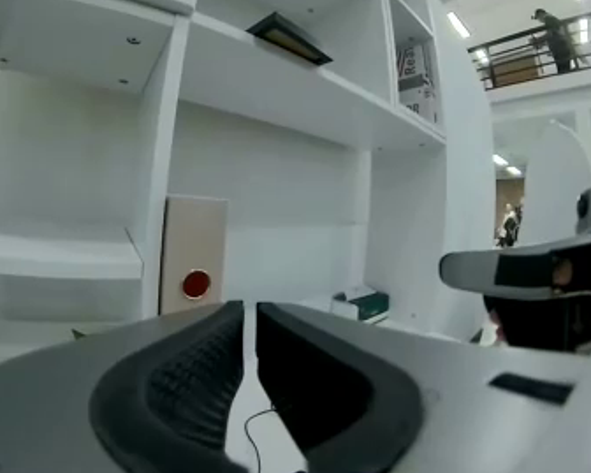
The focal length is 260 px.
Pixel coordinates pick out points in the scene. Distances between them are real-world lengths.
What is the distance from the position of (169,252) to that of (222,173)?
352 mm

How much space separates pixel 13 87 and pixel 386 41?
697 millimetres

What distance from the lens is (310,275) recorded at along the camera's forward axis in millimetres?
754

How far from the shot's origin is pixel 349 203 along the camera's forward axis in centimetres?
82.5

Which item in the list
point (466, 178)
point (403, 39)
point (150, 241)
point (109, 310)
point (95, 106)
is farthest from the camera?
point (466, 178)

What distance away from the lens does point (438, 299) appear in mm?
728

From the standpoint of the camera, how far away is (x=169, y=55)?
18.8 centimetres

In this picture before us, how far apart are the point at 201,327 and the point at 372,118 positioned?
1.719 feet

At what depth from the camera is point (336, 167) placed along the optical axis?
2.523 feet

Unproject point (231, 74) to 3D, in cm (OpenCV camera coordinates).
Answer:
(-8.7, -23.0, 32.3)

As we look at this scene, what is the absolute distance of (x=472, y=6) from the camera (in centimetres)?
316.7

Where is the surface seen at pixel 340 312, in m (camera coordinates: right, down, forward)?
(0.123, 0.208, 0.748)

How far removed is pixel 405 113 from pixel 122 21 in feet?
1.686

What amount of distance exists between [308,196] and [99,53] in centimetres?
57.5

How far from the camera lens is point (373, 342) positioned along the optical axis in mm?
80

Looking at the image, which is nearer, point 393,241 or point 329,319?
point 329,319

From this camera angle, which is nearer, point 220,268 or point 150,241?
point 150,241

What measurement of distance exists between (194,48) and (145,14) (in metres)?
0.090

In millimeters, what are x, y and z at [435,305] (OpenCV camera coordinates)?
(380, 196, 719)

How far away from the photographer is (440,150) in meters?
0.666

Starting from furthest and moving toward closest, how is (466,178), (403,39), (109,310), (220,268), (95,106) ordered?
(466,178) > (403,39) > (109,310) > (95,106) > (220,268)

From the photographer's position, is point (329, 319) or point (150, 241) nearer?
point (329, 319)

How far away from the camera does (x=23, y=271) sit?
0.510 ft
